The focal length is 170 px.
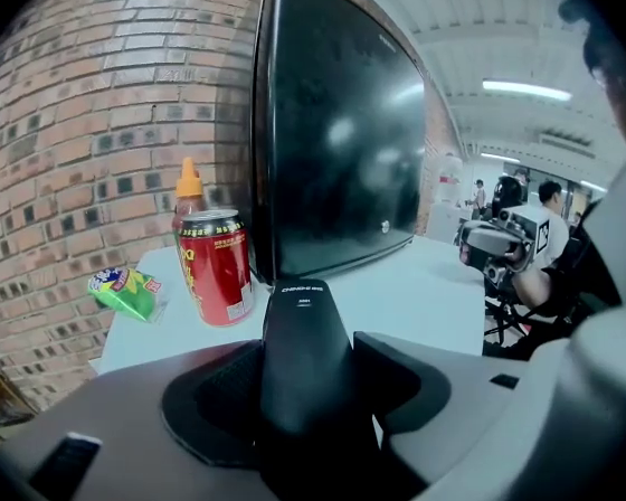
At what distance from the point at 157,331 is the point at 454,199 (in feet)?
6.329

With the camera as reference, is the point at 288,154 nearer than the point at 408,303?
Yes

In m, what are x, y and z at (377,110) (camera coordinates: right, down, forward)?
(0.099, -0.213, 0.207)

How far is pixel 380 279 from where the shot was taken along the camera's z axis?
28.0 cm

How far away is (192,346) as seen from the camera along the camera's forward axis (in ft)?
0.434

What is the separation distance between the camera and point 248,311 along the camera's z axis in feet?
0.585

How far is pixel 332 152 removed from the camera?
186mm

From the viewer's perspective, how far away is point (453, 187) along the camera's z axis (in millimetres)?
1245

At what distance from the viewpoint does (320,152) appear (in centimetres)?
17.7

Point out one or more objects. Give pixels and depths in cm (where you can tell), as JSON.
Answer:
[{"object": "green packet", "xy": [126, 289]}, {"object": "red can", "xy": [216, 266], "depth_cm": 13.8}, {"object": "handset", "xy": [302, 347], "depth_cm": 9.5}, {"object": "orange-capped bottle", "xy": [189, 186], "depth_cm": 16.2}]

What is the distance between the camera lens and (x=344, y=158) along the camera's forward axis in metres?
0.199

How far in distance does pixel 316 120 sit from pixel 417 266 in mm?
328

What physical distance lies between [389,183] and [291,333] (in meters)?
0.285

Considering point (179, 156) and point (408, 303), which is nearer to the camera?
point (408, 303)

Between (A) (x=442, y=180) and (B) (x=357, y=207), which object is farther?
(A) (x=442, y=180)

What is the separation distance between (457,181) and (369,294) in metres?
1.694

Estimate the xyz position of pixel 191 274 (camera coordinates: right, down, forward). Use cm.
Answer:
(-11.4, 2.2, 13.7)

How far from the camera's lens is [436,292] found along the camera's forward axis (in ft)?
0.804
